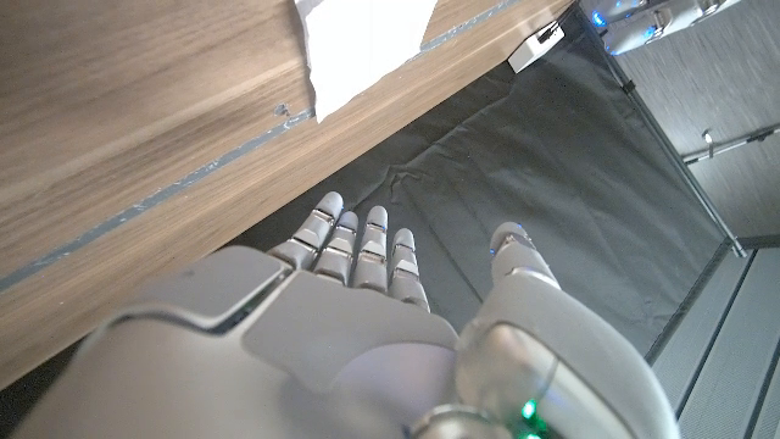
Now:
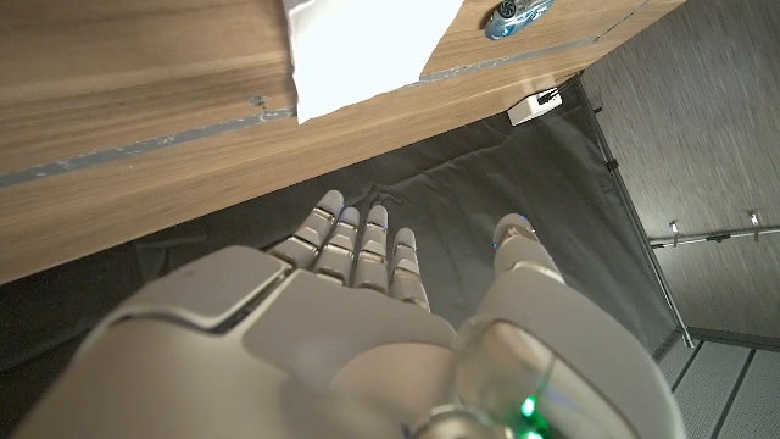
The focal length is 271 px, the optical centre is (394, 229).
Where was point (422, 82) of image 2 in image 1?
[422, 52]
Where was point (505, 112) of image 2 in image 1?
[506, 61]
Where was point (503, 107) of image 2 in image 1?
[504, 57]
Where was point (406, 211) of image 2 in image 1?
[426, 184]
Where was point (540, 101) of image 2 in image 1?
[541, 40]
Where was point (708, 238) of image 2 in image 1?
[749, 140]
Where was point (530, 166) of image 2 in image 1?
[541, 110]
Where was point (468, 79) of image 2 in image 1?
[466, 37]
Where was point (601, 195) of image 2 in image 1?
[621, 122]
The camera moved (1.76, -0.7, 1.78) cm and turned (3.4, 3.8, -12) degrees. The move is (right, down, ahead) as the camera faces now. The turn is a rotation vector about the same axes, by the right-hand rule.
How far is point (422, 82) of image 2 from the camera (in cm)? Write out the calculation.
Match in image 1: (422, 52)
Lens distortion: small, but non-square pixels can throw off triangulation
Depth: about 33.2 cm
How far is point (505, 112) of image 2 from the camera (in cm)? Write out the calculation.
Match in image 1: (506, 61)
Lens distortion: small, but non-square pixels can throw off triangulation
Depth: about 73.6 cm
